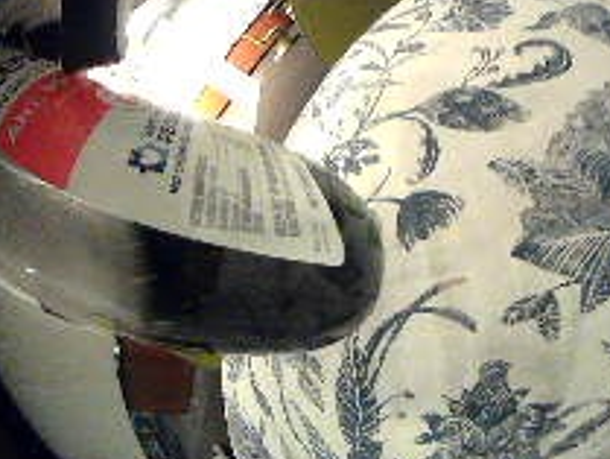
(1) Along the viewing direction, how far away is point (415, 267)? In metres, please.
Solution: approximately 0.107 m
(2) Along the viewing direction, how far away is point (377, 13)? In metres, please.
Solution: approximately 0.486 m
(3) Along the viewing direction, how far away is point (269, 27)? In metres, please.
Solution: approximately 2.868 m
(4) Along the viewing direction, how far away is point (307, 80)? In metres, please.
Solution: approximately 1.963 m
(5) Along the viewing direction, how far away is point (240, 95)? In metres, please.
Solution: approximately 3.507 m
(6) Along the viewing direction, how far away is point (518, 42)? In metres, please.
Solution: approximately 0.064 m
